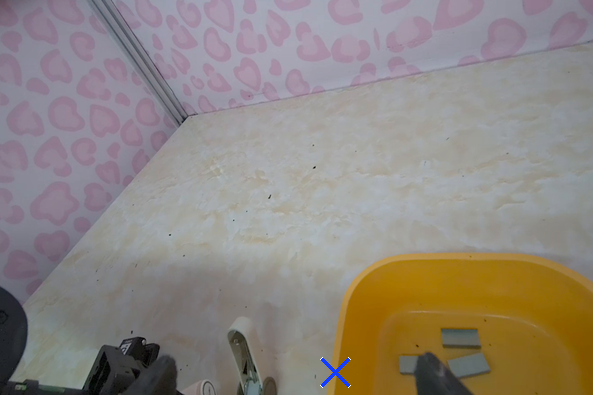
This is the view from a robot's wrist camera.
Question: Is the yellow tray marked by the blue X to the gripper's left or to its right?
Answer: right

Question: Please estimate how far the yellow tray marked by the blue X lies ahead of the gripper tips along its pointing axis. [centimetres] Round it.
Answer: 7

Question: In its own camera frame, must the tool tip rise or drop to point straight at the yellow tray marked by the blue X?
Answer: down

